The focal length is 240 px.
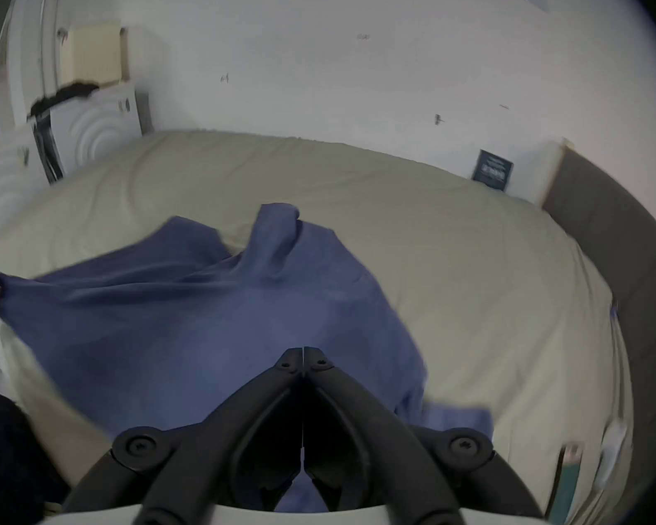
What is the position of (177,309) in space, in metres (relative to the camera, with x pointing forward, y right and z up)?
(0.245, -0.182, -0.060)

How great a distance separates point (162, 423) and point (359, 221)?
0.437 metres

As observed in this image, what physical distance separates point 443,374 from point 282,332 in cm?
20.0

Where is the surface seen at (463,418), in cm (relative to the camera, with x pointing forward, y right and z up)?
(20.5, 16.0, -17.8)

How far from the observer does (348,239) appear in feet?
1.321

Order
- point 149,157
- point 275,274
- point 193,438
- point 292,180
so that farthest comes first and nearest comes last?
point 149,157
point 292,180
point 275,274
point 193,438

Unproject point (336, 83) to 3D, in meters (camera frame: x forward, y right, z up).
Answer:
(0.779, 0.054, 0.727)

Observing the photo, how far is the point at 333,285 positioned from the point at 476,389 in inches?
9.41

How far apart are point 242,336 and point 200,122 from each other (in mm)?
1279

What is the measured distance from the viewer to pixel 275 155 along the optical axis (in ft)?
2.204

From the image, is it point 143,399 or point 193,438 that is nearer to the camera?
point 193,438

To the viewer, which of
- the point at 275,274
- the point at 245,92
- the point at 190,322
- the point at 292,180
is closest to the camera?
the point at 190,322

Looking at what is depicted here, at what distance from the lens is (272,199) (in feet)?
1.549

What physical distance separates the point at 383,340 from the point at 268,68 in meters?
1.109

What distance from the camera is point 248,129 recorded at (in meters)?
0.987

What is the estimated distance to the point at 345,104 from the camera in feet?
2.732

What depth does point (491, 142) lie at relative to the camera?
76.4 centimetres

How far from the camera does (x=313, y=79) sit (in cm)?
78.2

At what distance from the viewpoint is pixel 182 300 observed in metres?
0.257

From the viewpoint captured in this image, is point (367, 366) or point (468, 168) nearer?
point (367, 366)

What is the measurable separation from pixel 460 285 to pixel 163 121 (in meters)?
1.646

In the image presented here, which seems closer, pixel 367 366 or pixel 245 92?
pixel 367 366

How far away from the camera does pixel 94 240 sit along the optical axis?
1.018 ft
